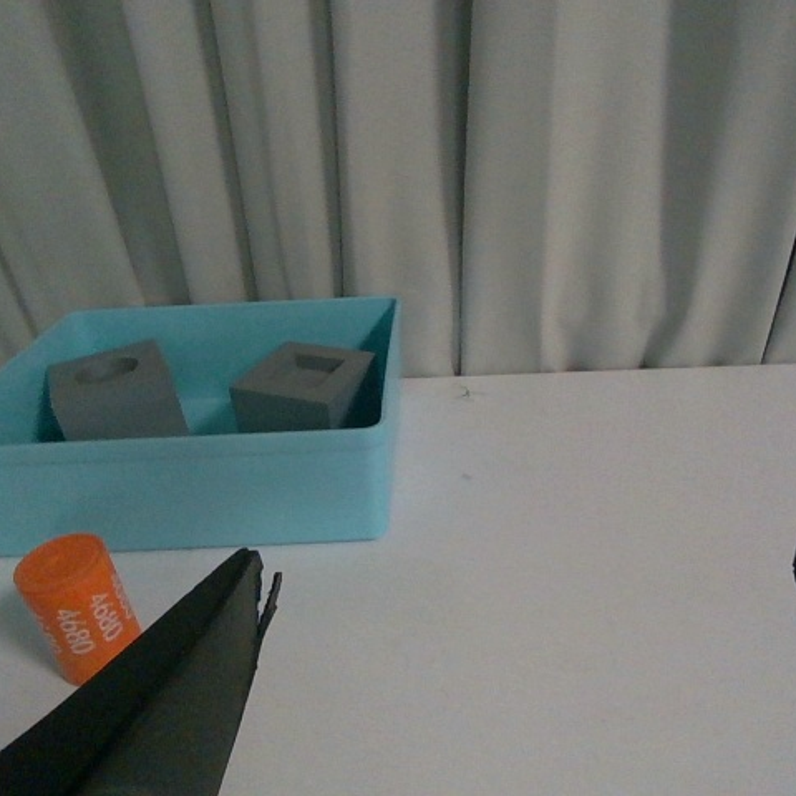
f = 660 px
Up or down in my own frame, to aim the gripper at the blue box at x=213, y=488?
Down
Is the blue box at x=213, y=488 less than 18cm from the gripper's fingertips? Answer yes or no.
No
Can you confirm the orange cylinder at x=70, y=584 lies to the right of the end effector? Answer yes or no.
No
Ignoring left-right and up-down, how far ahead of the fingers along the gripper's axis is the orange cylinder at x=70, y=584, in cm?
17.9cm
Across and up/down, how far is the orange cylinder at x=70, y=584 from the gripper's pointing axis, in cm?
21.1cm to the left; 18.8cm down
